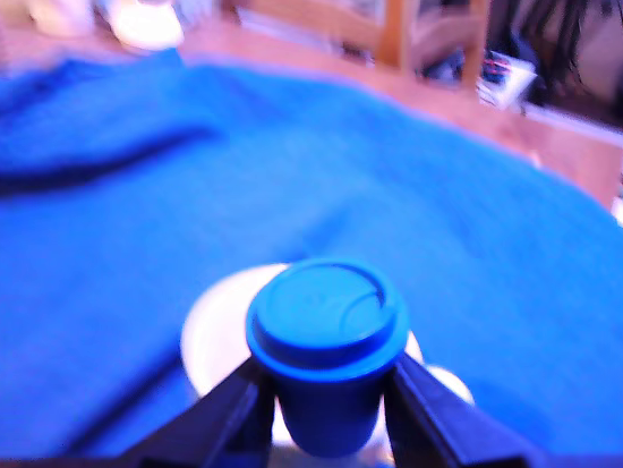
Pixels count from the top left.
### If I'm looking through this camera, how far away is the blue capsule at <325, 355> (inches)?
3.9 inches

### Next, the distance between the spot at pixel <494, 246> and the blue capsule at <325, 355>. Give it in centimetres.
29.3 centimetres

